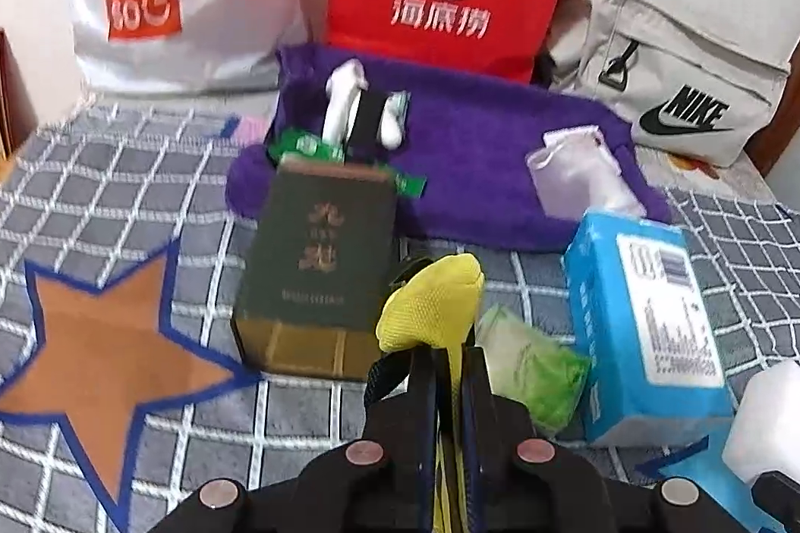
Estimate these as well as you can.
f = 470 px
The purple towel at (470, 127) lies at a distance from the dark box at (310, 299) of about 29 cm.
To grasp the dark box at (310, 299), the gripper must open about 8 cm.
Relative to the camera, the dark box at (310, 299) sits at a depth of 22 cm.
